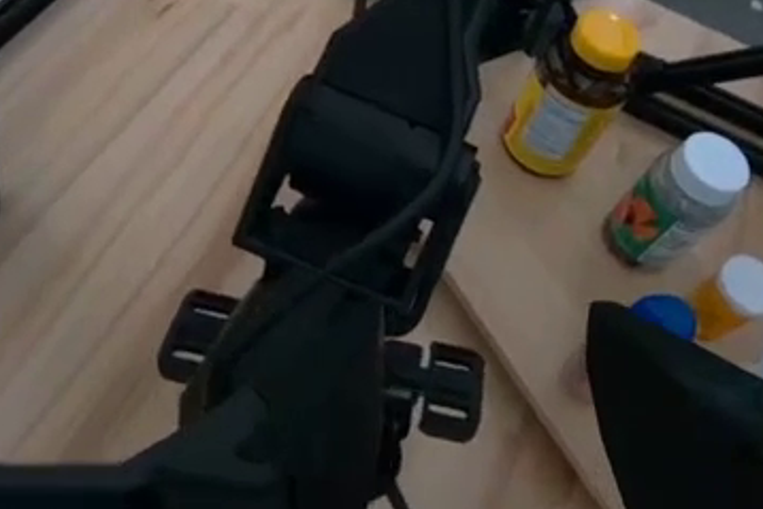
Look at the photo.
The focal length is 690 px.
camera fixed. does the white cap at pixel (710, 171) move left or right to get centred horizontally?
left

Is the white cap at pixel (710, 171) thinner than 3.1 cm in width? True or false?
false

